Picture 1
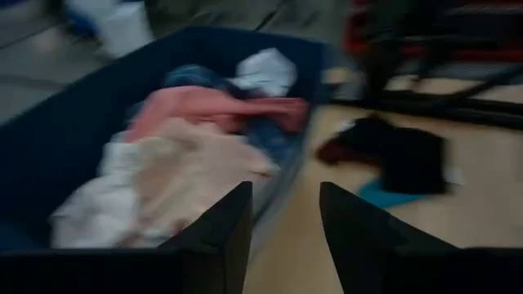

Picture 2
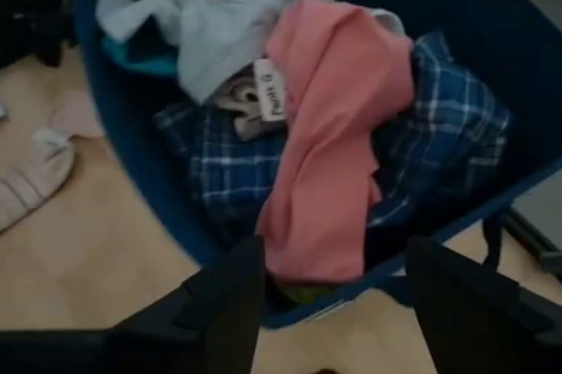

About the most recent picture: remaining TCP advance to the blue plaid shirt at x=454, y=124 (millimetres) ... 200
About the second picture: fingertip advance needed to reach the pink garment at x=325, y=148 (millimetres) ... 175
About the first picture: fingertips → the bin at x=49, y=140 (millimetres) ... 357
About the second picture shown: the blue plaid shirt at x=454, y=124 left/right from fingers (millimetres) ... right: 108
